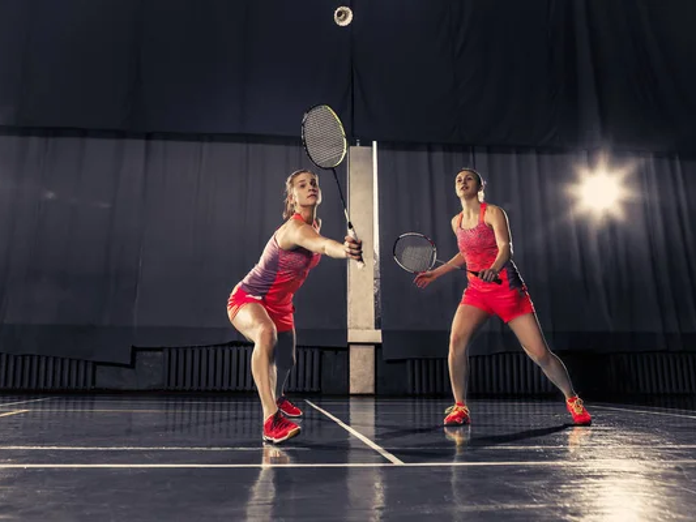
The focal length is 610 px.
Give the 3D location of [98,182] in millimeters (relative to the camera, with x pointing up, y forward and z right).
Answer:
(841, 6489, -2654)

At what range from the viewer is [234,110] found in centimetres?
645

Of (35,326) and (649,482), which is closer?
(649,482)

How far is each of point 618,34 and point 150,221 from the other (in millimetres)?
5656

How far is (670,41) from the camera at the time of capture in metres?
7.08

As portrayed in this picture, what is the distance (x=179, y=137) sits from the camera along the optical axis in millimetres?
6701

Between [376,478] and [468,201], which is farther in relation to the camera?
[468,201]

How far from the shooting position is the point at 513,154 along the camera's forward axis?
277 inches

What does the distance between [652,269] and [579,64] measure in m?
2.47

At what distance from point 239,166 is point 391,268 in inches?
78.7

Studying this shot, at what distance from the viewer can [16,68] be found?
6301mm

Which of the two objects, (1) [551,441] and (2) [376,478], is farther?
(1) [551,441]

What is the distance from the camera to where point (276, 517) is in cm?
109

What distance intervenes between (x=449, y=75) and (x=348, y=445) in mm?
5443

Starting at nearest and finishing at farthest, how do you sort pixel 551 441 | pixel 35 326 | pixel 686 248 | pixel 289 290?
pixel 551 441
pixel 289 290
pixel 35 326
pixel 686 248

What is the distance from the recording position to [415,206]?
6.72 metres

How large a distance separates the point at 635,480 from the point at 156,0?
6.64 metres

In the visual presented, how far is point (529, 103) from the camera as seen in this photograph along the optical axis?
6.71 metres

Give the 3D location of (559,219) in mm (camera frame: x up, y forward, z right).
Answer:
(464, 6881, 2385)

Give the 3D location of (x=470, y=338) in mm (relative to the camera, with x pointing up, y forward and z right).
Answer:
(-385, 3024, 608)

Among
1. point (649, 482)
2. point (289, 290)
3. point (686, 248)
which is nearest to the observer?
point (649, 482)

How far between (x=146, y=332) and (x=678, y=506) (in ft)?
18.2

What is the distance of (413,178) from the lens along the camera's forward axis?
6794 millimetres
